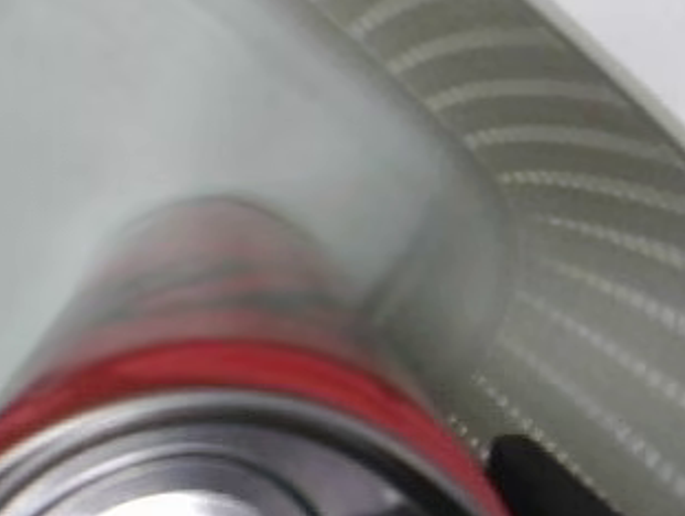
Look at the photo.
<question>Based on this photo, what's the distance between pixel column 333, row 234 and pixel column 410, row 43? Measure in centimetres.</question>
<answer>Roughly 4.8 centimetres.</answer>
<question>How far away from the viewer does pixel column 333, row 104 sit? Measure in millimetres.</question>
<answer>Roughly 218 millimetres.</answer>
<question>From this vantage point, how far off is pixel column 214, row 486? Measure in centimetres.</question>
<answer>Pixel column 214, row 486 sits about 8.4 centimetres away.</answer>
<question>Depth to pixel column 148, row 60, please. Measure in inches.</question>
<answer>It's 8.4 inches away.</answer>
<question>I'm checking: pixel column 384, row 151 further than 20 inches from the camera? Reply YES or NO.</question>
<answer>NO.</answer>
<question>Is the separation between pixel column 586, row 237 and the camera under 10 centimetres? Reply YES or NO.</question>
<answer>NO.</answer>
